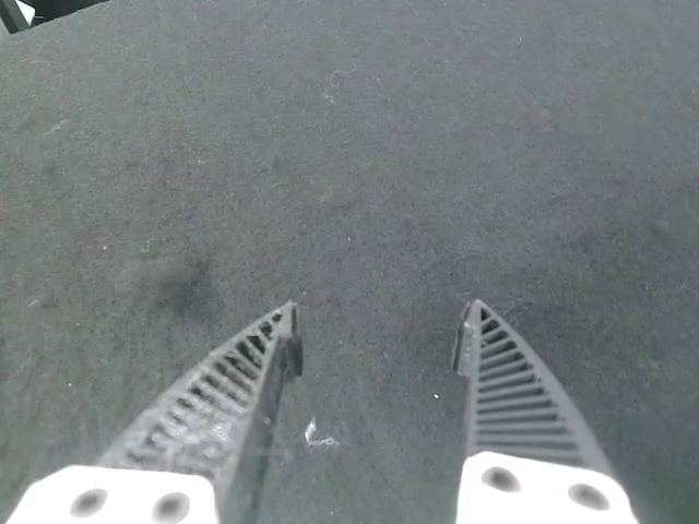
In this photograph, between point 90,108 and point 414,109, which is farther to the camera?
point 90,108

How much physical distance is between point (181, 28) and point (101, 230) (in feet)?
0.504

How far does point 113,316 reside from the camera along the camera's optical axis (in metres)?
0.228

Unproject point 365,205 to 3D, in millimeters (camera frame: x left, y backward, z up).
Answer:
(-10, -239, 24)

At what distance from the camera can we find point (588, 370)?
0.620ft

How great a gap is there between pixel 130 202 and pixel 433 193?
0.155 meters

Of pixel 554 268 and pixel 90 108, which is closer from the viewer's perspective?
pixel 554 268

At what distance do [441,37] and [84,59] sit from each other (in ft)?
0.747

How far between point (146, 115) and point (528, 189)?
0.215 meters

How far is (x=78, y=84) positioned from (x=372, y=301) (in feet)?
0.788

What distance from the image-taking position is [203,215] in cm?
24.9

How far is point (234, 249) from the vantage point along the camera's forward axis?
23.6 centimetres

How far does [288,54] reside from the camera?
0.981ft

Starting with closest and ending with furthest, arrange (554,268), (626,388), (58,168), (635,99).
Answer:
(626,388) → (554,268) → (635,99) → (58,168)

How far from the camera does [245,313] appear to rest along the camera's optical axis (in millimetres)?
219

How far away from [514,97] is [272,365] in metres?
0.210

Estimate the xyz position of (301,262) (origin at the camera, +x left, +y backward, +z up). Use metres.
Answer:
(0.019, -0.228, -0.003)

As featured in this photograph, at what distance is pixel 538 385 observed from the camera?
10.4cm

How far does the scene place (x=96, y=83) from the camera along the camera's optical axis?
1.016 ft

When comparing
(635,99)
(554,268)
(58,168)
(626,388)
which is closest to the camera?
(626,388)

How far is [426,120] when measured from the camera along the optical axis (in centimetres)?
25.9

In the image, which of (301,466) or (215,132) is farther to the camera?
(215,132)

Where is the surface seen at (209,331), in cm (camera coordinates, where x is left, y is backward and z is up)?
(5.9, -21.7, -3.3)
